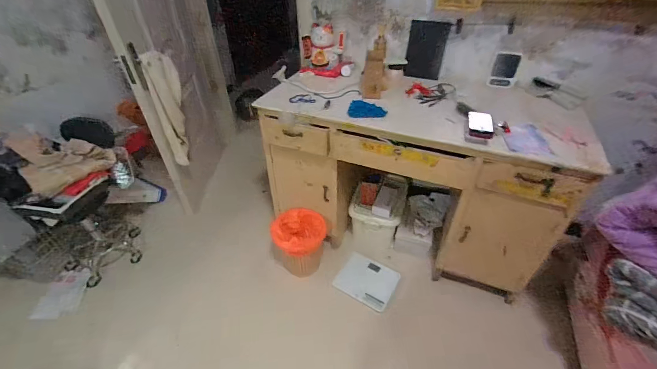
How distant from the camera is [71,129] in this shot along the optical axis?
1599 millimetres

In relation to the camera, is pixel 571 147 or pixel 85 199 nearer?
pixel 571 147

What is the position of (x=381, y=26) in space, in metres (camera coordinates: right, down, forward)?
(0.288, -0.859, 1.662)

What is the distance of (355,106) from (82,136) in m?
1.467

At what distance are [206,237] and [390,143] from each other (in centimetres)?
153.2

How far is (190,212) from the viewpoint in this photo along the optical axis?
6.698 feet

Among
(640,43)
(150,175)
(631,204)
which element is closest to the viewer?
(631,204)

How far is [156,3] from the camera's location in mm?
1665

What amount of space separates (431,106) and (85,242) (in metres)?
1.900

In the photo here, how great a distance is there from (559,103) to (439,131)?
2.011ft

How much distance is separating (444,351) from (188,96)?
2204 millimetres

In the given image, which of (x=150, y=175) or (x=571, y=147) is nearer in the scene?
(x=571, y=147)

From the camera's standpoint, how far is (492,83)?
1.563 metres

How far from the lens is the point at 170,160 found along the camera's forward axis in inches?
69.99

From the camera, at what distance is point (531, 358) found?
1.429 meters

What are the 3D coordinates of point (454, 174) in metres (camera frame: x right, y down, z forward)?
(0.495, -0.038, 1.200)

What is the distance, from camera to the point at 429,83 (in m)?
1.622

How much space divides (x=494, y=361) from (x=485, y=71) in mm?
1457

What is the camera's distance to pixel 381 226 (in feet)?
5.621

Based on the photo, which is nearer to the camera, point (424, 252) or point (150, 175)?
point (424, 252)

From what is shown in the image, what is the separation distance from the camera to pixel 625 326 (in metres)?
0.927

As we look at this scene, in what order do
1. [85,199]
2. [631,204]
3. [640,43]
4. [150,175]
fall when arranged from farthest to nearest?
[150,175]
[85,199]
[640,43]
[631,204]

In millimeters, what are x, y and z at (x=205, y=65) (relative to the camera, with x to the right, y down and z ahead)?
(-895, -869, 2225)
